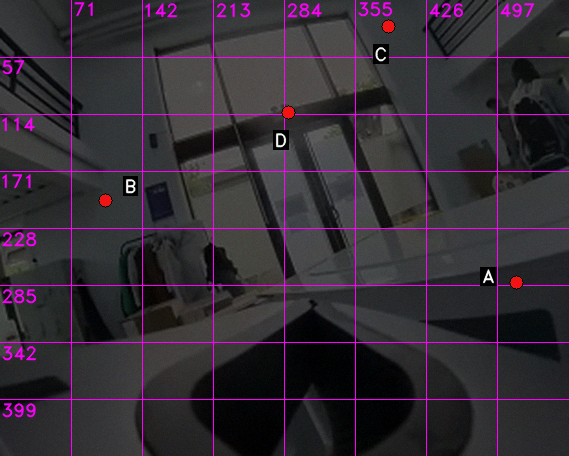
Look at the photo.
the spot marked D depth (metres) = 3.8
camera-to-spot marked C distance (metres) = 3.7
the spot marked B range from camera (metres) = 3.3
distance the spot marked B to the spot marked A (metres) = 4.0
